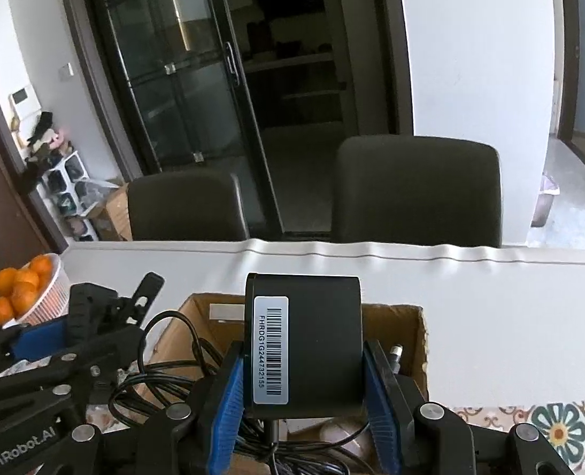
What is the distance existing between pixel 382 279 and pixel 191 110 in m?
1.443

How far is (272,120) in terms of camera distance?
333.5 cm

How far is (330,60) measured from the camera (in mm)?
2793

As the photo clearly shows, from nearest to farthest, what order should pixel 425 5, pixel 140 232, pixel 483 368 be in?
pixel 483 368 < pixel 140 232 < pixel 425 5

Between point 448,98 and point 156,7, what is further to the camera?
point 156,7

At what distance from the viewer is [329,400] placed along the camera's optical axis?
0.100m

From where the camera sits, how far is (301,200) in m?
2.163

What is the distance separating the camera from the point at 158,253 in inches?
27.22

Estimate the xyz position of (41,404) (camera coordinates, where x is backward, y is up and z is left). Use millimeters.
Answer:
(-71, -50, 80)

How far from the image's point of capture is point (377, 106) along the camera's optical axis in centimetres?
139.1

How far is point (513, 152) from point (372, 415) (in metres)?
1.429

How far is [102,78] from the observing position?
1444mm

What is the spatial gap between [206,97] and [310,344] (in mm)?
1632

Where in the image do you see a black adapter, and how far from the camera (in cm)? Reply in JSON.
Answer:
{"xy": [304, 340], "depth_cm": 10.9}

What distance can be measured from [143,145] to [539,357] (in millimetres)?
1964

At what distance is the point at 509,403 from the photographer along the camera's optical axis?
0.292 metres

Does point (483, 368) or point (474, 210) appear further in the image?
point (474, 210)

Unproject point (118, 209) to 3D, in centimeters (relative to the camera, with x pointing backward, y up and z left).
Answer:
(-177.8, 18.6, 104.0)
